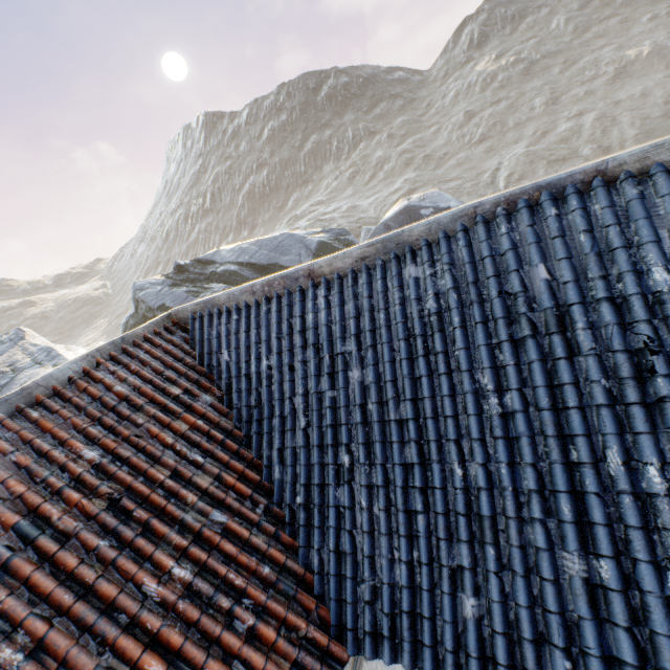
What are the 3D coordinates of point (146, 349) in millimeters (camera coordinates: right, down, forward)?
(-2710, 203, 4805)

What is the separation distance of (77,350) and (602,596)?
67.5ft

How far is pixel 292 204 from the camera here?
3022 inches

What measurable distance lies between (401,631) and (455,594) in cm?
60

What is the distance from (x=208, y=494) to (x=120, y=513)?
0.81m

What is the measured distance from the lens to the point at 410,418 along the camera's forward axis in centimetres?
322

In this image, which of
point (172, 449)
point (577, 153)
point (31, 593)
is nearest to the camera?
point (31, 593)

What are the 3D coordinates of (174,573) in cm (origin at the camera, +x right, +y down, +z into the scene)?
(-144, 214, 300)

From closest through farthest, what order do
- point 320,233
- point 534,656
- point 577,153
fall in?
point 534,656 → point 320,233 → point 577,153

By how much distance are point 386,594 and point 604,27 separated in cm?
9617

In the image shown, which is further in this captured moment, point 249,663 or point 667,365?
point 249,663

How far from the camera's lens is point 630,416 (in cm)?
243

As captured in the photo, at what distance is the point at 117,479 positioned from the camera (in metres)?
3.43

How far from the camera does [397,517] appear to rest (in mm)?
3104

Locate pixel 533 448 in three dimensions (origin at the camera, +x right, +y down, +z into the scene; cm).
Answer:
(159, 91, 269)

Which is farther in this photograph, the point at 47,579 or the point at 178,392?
the point at 178,392

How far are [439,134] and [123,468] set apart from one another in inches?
2908

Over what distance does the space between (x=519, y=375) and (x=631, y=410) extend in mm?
745

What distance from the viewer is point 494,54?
7175cm

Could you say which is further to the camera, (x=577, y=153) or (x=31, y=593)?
(x=577, y=153)

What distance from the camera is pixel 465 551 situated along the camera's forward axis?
2.75 m

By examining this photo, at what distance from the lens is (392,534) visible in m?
3.10

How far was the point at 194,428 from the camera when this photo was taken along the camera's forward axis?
417 centimetres
